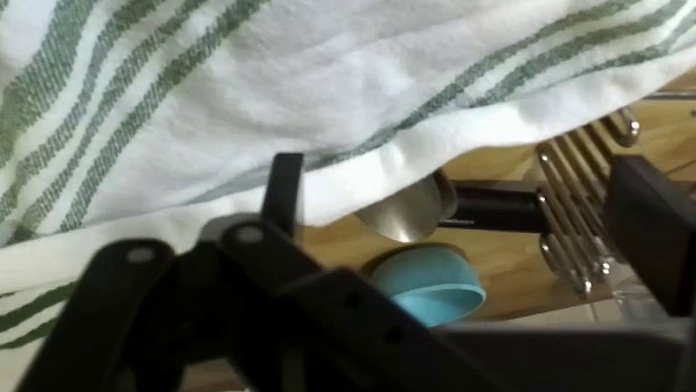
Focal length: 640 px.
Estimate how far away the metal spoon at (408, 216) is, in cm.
27.6
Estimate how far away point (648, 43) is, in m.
0.209
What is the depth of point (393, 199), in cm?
26.8
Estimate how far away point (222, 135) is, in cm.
21.5
